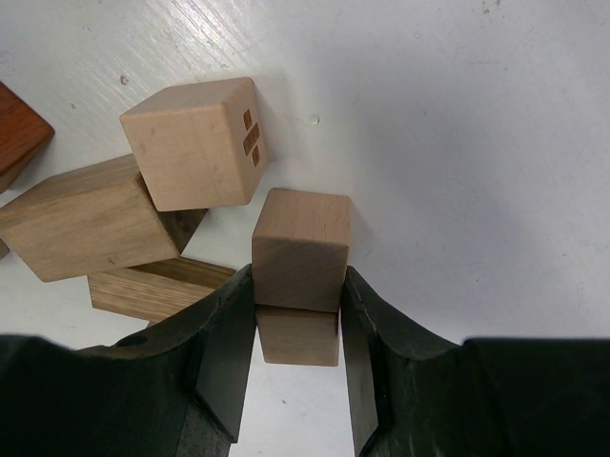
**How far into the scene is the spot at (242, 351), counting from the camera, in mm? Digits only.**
114

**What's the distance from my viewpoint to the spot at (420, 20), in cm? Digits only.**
10.3

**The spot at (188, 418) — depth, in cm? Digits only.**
6.8

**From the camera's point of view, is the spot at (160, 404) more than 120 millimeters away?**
no

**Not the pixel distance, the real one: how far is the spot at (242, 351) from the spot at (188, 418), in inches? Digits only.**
1.8

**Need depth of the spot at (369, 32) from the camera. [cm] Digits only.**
10.6

